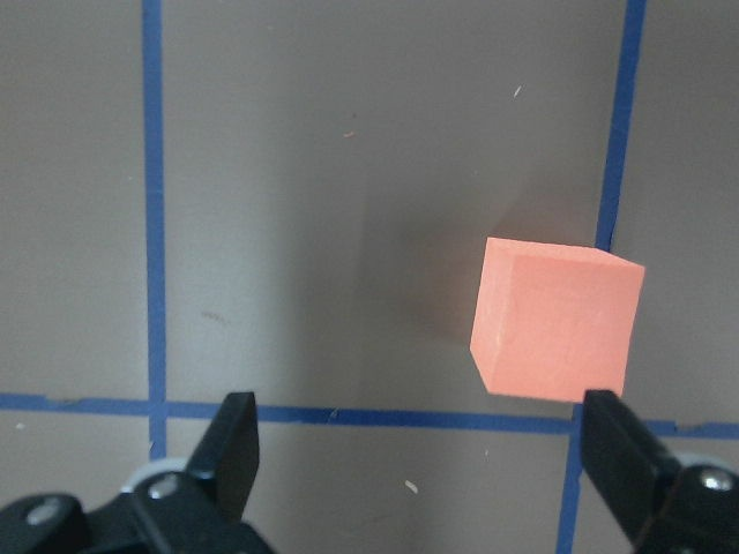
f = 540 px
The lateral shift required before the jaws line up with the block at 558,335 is 6.5 cm to the right.
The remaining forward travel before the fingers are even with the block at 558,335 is 7.9 cm.
